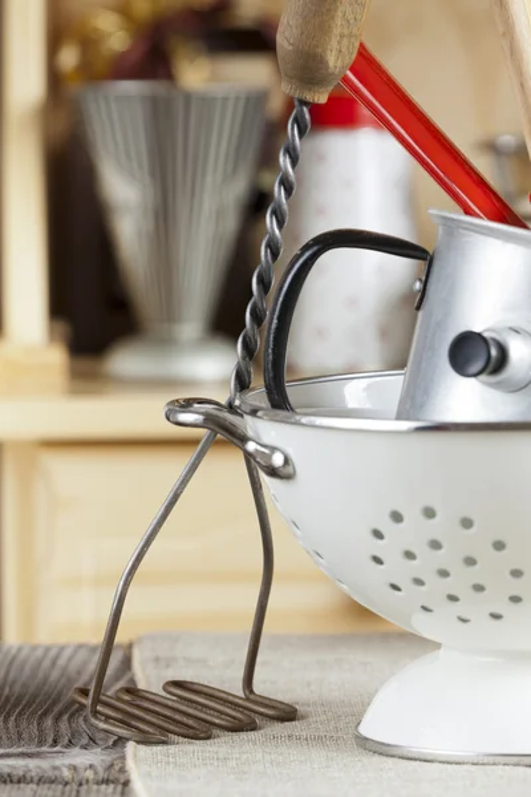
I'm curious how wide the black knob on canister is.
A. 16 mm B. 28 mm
A
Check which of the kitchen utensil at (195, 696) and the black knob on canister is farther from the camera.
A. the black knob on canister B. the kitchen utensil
B
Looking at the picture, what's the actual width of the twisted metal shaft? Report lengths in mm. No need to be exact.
6 mm
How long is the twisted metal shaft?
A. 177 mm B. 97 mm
B
